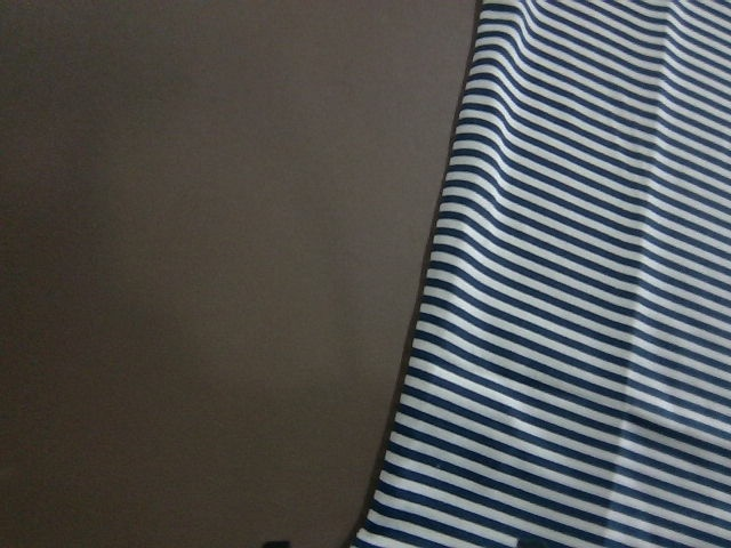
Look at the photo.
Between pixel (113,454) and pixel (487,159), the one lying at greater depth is pixel (487,159).
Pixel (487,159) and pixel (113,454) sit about 0.16 metres from each other.
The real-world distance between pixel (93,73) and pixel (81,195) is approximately 0.04 metres.
